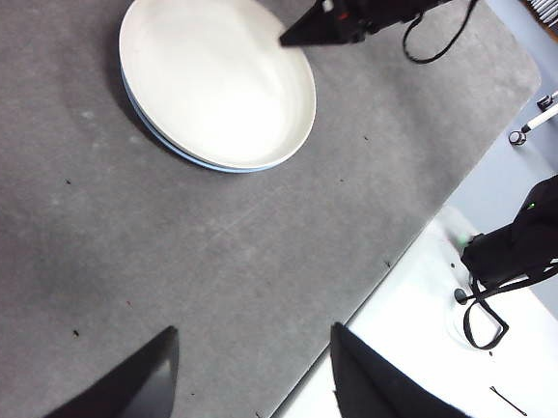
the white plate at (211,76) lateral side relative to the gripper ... left
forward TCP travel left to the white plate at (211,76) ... 38.6 cm
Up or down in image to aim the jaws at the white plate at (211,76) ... up
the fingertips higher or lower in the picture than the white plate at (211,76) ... lower
